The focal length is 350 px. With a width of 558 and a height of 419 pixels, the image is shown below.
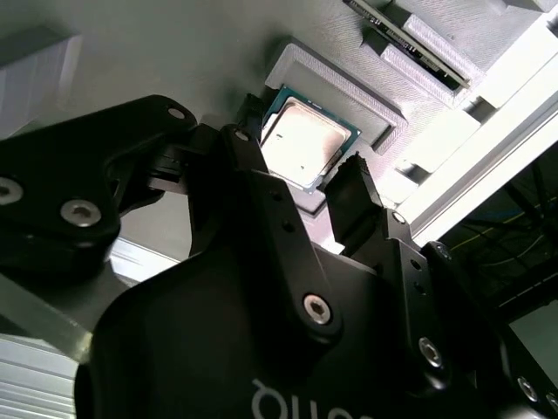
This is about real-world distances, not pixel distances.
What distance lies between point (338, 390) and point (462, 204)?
0.502ft

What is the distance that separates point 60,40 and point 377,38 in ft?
0.374

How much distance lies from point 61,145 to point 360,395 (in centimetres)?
8.2

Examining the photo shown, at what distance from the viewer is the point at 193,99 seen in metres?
0.144

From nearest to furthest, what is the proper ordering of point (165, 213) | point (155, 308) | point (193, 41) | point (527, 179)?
point (155, 308) < point (193, 41) < point (165, 213) < point (527, 179)

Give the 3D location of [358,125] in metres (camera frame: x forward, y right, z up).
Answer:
(0.141, 0.033, 0.034)

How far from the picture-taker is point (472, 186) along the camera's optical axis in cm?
17.8

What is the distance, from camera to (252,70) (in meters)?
0.136

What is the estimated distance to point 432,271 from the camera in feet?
0.380

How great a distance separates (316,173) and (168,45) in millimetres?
78

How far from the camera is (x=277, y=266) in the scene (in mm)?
72

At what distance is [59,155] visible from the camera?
74 millimetres

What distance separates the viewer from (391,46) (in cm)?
10.9

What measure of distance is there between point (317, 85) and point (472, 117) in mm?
78

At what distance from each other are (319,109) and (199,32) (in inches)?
2.10

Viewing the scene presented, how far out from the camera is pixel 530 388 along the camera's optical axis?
0.276ft

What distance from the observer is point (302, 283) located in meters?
0.072

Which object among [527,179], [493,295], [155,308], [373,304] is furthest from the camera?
[493,295]

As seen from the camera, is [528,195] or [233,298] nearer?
[233,298]

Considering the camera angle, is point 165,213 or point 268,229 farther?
point 165,213

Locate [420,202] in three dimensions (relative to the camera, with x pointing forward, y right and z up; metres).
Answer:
(0.186, 0.077, 0.003)

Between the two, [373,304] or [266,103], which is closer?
[373,304]

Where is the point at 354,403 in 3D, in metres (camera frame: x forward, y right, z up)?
(0.064, 0.014, -0.036)
